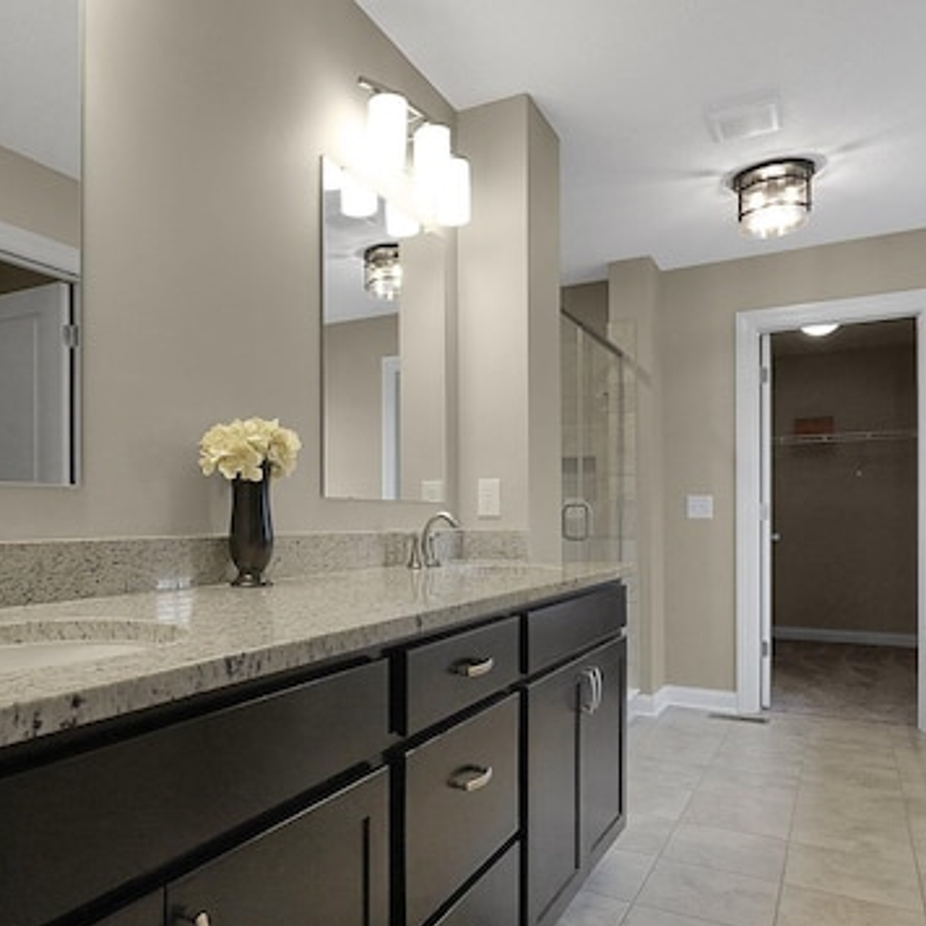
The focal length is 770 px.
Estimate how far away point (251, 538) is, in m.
1.542
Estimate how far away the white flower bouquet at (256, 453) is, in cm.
150.5
